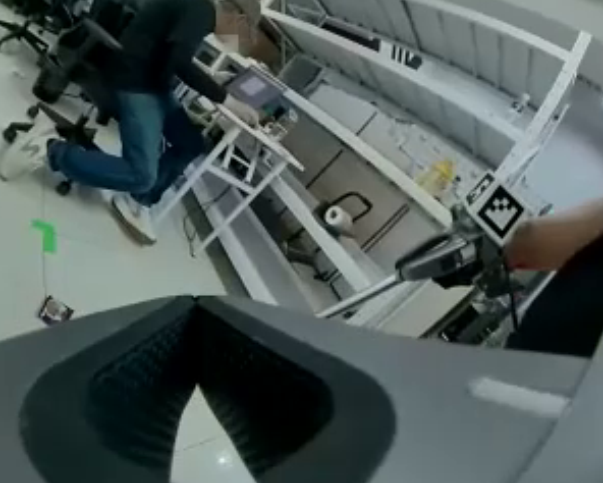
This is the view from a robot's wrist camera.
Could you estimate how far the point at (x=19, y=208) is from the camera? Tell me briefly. 801 mm from the camera.
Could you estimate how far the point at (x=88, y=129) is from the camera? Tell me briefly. 1345 mm from the camera.
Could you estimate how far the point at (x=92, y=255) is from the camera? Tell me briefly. 1018 mm from the camera.
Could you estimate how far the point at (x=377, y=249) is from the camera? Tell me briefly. 3071 mm from the camera.
